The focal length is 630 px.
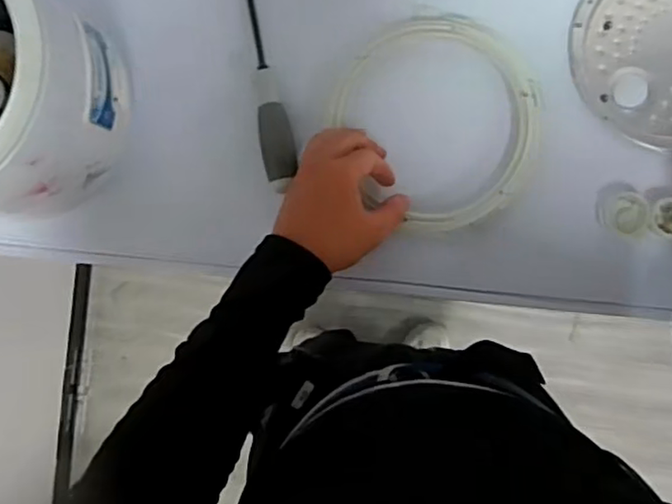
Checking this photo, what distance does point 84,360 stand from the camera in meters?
1.697

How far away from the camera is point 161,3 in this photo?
26.40 inches

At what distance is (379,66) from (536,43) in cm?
28.2

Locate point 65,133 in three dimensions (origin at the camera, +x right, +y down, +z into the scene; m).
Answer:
(-0.211, -0.093, 0.503)

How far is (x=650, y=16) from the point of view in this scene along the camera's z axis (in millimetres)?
578

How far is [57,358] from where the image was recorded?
5.086ft

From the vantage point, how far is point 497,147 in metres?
0.582

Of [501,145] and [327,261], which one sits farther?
[501,145]

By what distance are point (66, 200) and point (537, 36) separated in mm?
565

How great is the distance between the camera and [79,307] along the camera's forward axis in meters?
1.675

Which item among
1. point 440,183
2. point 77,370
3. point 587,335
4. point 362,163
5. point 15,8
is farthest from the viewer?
point 77,370

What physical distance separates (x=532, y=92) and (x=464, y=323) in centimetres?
99.8

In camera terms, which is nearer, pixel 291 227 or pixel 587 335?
pixel 291 227

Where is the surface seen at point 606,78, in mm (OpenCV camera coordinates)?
(252, -161, 581)

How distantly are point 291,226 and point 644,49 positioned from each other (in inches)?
14.50

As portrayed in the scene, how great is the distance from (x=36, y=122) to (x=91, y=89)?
0.065 metres

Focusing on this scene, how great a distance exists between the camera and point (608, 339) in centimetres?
148.4

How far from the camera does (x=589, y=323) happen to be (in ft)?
4.897

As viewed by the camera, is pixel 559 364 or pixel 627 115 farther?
pixel 559 364

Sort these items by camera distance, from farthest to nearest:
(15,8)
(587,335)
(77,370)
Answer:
(77,370)
(587,335)
(15,8)

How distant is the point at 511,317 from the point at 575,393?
0.256 meters

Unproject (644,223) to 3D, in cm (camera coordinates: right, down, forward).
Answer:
(27.3, -2.5, 54.8)

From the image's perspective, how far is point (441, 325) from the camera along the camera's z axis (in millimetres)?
1500
